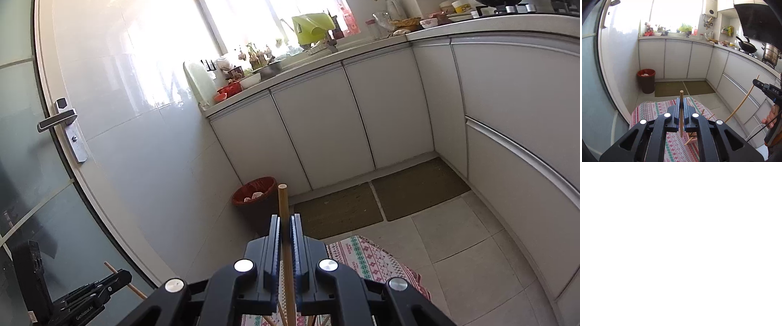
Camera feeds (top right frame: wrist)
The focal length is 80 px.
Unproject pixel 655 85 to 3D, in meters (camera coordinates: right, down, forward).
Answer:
(-0.445, 0.070, 1.235)

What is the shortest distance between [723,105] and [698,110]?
64.9 centimetres

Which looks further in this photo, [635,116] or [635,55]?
[635,55]

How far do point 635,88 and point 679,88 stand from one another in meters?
0.679

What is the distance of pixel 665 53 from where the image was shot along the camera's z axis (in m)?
1.073

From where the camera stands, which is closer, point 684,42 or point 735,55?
point 735,55

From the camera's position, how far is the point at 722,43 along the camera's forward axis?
4.016ft

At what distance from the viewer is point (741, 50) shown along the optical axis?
2.782 ft

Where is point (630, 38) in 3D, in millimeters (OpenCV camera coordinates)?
(-544, -453, 581)

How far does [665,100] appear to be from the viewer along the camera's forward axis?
1008mm

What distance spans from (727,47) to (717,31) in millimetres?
805

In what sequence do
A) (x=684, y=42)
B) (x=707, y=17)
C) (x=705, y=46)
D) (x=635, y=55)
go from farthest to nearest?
(x=707, y=17)
(x=705, y=46)
(x=684, y=42)
(x=635, y=55)

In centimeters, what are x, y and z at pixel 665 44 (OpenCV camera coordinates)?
(-23.6, -53.7, 100.1)

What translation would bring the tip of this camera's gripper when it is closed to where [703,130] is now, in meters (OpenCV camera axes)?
(0.018, 0.006, -0.077)

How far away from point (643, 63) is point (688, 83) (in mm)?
865

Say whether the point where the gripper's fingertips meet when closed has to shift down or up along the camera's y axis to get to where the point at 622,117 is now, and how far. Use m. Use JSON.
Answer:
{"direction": "down", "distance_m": 0.169}

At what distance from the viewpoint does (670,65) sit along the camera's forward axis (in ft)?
3.951

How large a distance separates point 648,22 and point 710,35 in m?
1.378

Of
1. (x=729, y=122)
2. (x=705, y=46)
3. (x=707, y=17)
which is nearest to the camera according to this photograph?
(x=729, y=122)

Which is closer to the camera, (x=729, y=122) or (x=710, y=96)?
(x=729, y=122)

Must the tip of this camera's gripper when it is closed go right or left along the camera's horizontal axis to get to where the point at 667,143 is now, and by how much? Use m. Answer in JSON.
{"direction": "left", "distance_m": 0.084}

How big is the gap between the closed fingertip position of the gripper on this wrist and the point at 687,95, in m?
1.027

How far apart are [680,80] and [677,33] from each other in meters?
1.004

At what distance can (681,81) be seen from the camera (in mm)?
1440

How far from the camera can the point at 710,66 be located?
1.340 meters

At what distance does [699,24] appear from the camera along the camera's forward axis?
1.372 m

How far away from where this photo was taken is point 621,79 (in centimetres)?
49.7
